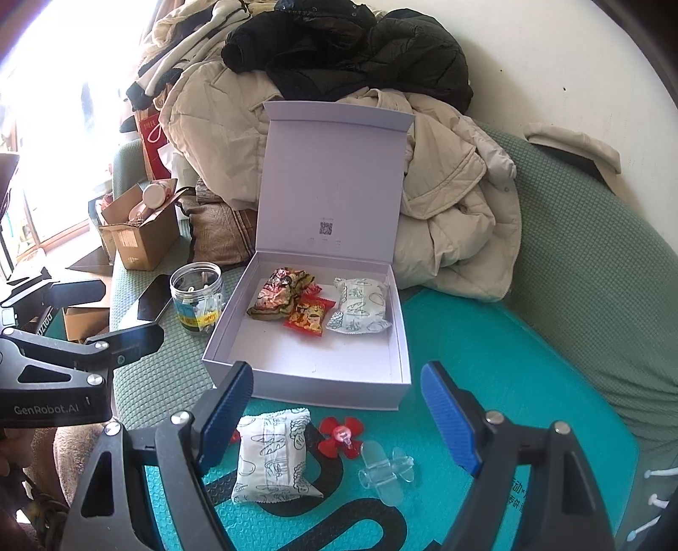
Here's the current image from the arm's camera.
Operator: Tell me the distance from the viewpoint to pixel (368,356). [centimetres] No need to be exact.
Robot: Its depth is about 34 centimetres.
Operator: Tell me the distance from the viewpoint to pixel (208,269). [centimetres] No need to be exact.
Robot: Its depth is about 35 centimetres.
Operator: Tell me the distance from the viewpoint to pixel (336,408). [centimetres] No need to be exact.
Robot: Its depth is about 28 centimetres.
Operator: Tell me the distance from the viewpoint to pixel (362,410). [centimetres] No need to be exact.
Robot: Its depth is about 28 centimetres.
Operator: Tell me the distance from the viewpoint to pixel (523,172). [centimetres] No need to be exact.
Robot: Its depth is about 36 centimetres.
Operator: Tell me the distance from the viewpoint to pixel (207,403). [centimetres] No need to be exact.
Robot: Its depth is about 8 centimetres.
